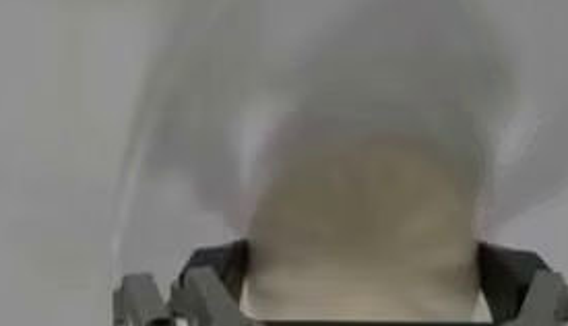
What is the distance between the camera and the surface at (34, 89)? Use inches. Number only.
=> 10.3
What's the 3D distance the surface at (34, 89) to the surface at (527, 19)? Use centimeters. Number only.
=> 18.4
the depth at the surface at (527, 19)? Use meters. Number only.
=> 0.237
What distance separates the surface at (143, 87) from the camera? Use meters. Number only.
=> 0.257
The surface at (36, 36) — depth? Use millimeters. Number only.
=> 260
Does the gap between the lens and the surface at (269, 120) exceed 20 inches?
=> No.
